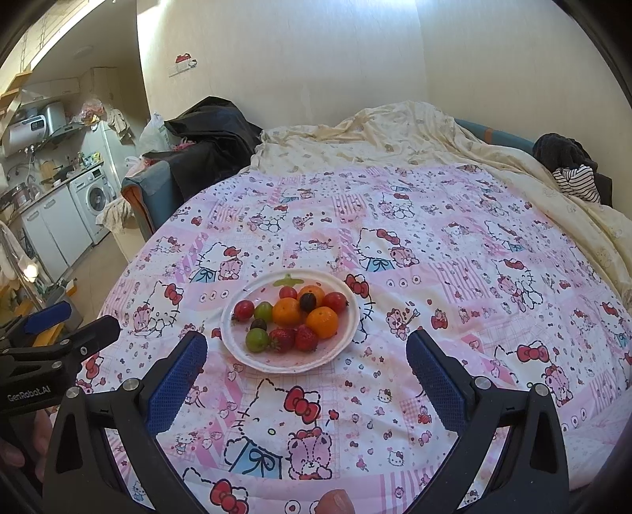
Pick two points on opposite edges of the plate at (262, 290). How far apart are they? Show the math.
True span: about 19.6 cm
Opposite edges: (221, 333), (358, 310)
Span in pixels = sqrt((358 - 221)^2 + (333 - 310)^2) = 139 px
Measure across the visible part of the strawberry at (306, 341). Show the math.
True span: about 3.2 cm
Opposite edges: (305, 351), (308, 327)
Span in pixels = sqrt((308 - 305)^2 + (351 - 327)^2) = 24 px
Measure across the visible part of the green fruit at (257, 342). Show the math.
True span: about 3.3 cm
Opposite edges: (257, 327), (257, 352)
Span in pixels = 352 - 327 = 25 px
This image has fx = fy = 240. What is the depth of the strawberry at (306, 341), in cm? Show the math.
Depth = focal length * true span / span in pixels = 240 * 3.2 / 24 = 32.0 cm
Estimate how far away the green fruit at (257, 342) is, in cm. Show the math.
Depth = focal length * true span / span in pixels = 240 * 3.3 / 25 = 31.7 cm
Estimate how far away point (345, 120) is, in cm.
133.0
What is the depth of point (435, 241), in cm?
43.8
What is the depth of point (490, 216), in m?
0.496
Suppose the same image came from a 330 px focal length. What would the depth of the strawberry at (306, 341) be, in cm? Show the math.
Depth = focal length * true span / span in pixels = 330 * 3.2 / 24 = 44.0 cm
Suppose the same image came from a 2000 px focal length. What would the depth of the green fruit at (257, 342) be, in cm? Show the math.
Depth = focal length * true span / span in pixels = 2000 * 3.3 / 25 = 264.0 cm
